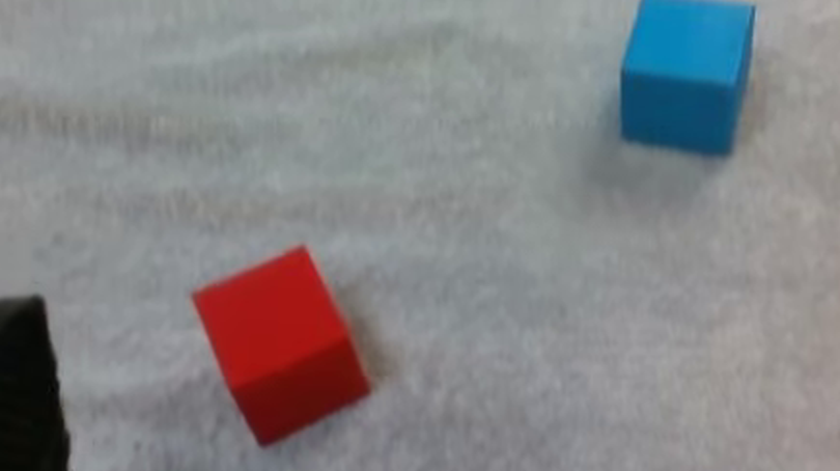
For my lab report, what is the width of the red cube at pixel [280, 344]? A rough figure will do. 0.04 m.
